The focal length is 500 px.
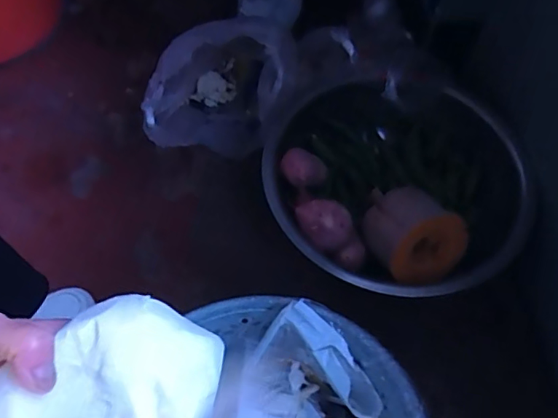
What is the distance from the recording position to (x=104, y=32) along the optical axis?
91.1 centimetres

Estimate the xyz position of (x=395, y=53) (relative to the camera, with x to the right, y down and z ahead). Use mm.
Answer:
(179, -239, 773)

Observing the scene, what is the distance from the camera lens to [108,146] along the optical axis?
821 millimetres

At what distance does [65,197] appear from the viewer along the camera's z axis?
78.7 cm

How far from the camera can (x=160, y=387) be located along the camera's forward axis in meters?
0.285

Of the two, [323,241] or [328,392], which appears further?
[323,241]

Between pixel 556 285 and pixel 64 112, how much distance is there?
841 millimetres

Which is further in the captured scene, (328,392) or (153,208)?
(153,208)

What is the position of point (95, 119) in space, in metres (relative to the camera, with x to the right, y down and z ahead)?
(-0.318, -0.156, 0.873)

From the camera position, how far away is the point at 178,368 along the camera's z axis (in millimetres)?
290

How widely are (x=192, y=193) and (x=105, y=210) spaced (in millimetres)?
138

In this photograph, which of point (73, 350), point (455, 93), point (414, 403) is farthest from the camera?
point (455, 93)

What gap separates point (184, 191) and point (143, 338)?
0.515 meters

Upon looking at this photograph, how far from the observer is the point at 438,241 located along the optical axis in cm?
62.8

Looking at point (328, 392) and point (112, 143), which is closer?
point (328, 392)

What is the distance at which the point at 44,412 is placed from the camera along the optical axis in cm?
26.1

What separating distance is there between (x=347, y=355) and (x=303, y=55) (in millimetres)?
493

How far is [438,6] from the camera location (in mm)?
810

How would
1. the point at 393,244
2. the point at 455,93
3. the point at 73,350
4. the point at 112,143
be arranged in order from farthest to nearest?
the point at 112,143 → the point at 455,93 → the point at 393,244 → the point at 73,350

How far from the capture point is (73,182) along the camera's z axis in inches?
31.26

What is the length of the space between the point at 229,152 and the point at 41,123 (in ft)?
1.131

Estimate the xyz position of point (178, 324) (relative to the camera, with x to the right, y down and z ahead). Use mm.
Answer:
(-61, 69, 302)

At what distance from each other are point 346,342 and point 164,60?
0.527 m
